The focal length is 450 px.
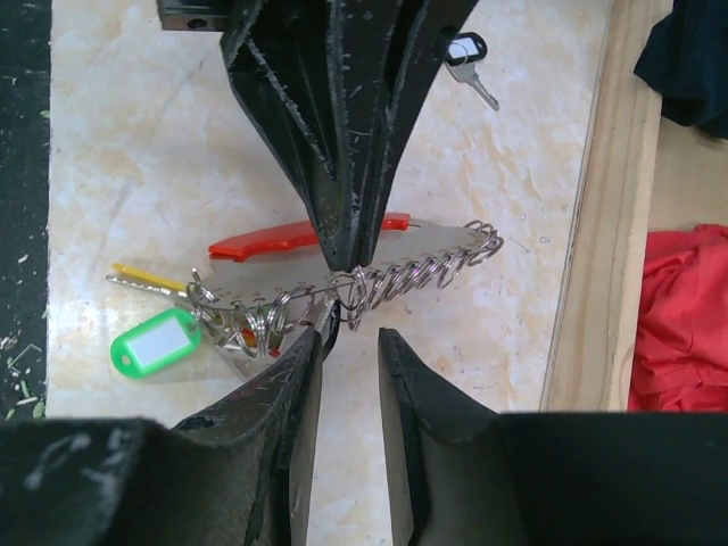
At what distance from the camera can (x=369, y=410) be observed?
0.254 m

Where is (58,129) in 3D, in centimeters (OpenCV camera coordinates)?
(-14.7, -7.1, 21.2)

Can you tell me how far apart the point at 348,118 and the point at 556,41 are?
13.70 inches

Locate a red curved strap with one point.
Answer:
(296, 237)

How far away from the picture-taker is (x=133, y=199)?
0.221m

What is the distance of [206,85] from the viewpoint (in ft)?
0.805

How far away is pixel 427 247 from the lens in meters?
0.211

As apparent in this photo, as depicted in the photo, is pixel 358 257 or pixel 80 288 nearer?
pixel 358 257

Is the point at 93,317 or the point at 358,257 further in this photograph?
the point at 93,317

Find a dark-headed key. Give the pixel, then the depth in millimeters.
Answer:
(468, 55), 321 millimeters

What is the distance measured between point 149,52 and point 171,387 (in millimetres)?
176

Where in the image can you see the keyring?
[411, 271]

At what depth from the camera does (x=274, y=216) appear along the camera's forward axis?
9.81 inches

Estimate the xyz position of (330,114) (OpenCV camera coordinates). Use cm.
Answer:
(-1.0, -4.7, 12.9)

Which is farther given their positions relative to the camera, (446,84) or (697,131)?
(697,131)

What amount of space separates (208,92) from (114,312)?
128 millimetres

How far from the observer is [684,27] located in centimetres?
29.9

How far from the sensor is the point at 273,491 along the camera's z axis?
6.6 cm

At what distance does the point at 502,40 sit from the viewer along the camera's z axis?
13.75 inches

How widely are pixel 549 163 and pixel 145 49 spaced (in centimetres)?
28.8
